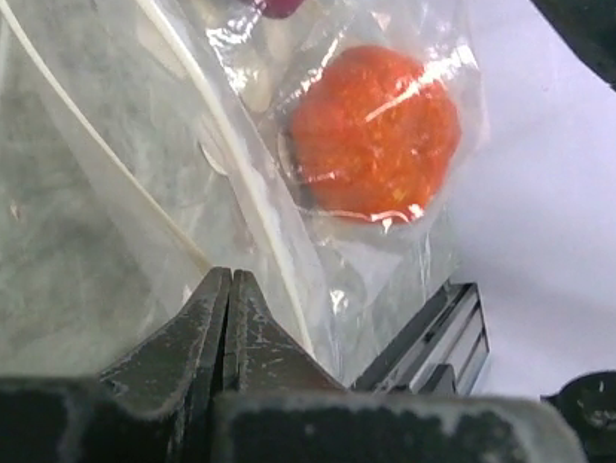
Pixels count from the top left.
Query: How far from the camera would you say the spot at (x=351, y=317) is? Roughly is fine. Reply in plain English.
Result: About 31 centimeters.
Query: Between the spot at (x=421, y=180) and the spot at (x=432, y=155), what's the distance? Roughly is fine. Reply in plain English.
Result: 1 centimeter
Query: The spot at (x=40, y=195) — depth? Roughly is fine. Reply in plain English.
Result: Maybe 14 centimeters.
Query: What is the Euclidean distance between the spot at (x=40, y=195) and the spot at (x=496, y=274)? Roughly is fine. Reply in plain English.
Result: Around 55 centimeters.
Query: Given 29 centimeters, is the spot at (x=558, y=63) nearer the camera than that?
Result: No.
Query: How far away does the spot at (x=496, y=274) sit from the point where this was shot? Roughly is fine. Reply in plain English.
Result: Approximately 62 centimeters.
